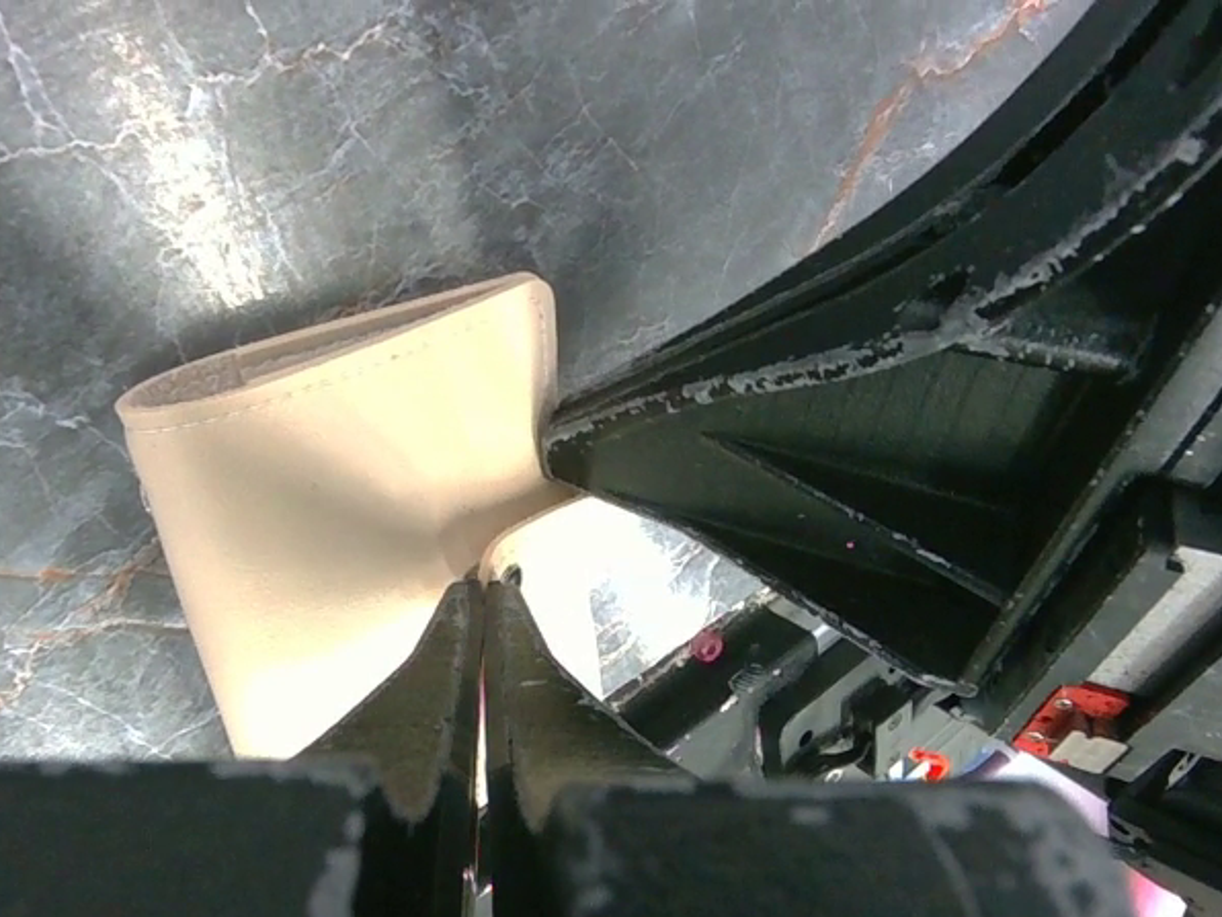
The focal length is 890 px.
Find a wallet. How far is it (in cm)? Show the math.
Position in the image: (320, 513)
Edge pixels: (174, 582), (536, 453)
Size in the image = √((536 − 174)² + (582 − 453)²) = 384 px
Real size ≈ 6.5 cm
Distance from the camera = focal length × real size ÷ size in the image = 890 × 6.5 ÷ 384 = 15.1 cm
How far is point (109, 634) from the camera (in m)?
0.15
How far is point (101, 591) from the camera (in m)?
0.14
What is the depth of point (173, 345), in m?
0.14
